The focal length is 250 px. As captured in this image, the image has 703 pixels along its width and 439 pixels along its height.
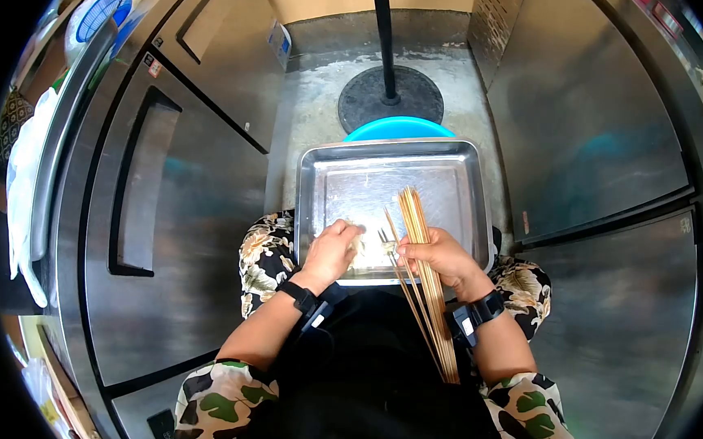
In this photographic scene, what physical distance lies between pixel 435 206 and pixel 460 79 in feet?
2.71

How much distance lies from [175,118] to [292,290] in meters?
0.39

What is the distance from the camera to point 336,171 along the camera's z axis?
54.9 cm

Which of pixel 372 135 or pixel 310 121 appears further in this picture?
pixel 310 121

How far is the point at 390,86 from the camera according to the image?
0.80 m

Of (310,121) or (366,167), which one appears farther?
(310,121)

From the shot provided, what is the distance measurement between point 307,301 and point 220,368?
17.1cm

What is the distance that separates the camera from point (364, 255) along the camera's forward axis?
1.673 feet

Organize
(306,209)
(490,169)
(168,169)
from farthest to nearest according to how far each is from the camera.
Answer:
(490,169) → (306,209) → (168,169)

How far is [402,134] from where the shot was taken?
1.795 ft

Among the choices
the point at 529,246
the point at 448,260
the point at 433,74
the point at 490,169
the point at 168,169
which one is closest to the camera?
the point at 448,260

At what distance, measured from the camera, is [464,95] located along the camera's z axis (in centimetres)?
91.8

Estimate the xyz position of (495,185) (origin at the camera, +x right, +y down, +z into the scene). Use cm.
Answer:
(53.3, -12.7, 81.6)

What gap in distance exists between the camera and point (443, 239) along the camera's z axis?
0.35m

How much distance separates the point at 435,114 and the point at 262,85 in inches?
25.14

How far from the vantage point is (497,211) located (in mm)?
808

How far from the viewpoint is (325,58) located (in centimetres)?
101.3

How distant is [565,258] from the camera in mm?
398

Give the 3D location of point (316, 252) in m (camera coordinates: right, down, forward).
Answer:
(-0.060, 0.056, 0.424)

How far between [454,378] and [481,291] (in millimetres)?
160

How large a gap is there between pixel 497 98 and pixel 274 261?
85.3 centimetres

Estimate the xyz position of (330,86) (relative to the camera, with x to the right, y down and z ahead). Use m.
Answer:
(-0.104, -0.599, 1.012)

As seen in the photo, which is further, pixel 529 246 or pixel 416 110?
pixel 416 110
